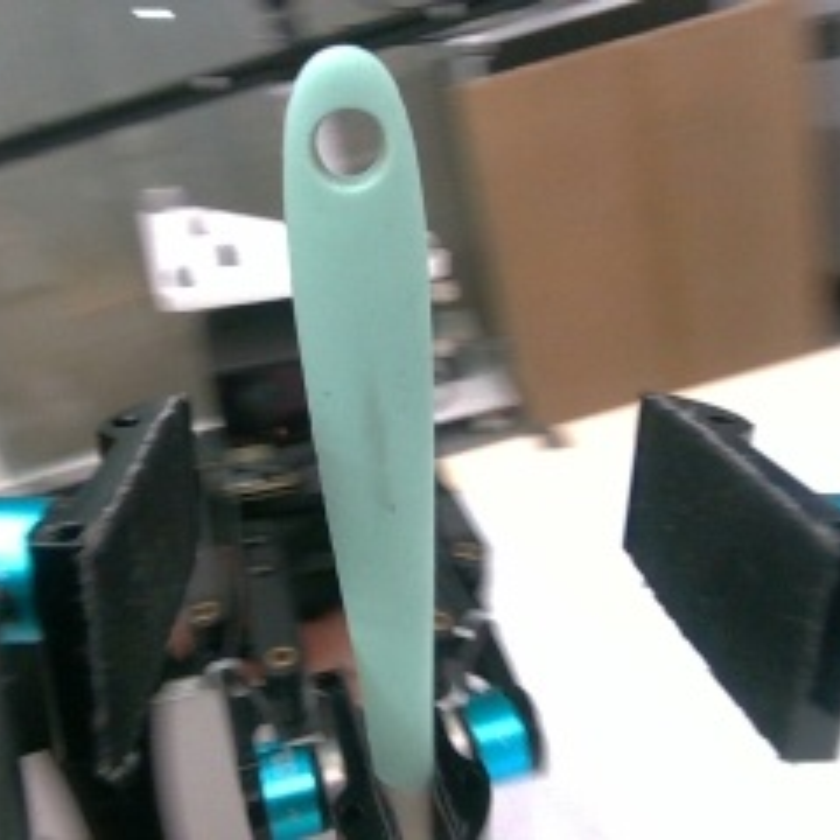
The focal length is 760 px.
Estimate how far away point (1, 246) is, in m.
2.333
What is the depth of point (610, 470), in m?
0.502
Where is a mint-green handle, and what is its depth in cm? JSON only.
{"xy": [355, 218], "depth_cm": 8.8}
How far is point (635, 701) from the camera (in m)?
0.325
